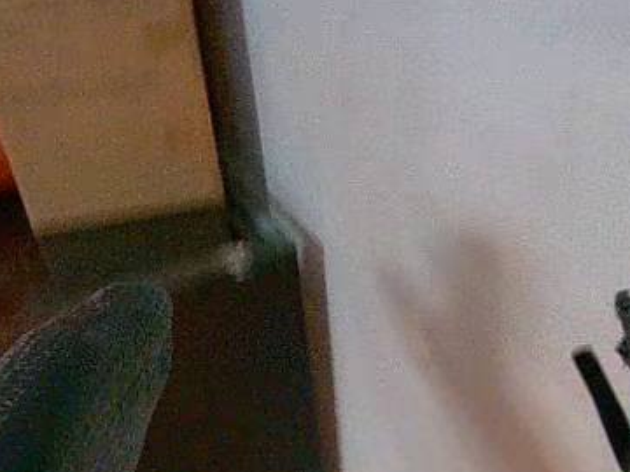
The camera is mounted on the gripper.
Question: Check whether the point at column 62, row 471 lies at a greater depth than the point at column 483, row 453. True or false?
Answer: False.

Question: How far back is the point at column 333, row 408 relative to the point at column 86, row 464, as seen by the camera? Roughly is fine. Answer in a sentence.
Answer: The point at column 333, row 408 is 63 centimeters farther back.

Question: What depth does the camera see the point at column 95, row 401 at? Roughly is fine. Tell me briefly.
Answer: Approximately 7 centimeters.

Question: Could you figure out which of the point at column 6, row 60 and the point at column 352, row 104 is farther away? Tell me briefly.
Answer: The point at column 6, row 60, I'd say.

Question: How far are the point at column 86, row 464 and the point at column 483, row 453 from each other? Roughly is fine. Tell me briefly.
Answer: ~43 centimeters

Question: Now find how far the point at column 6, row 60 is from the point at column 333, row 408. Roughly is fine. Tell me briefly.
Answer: Around 43 centimeters.

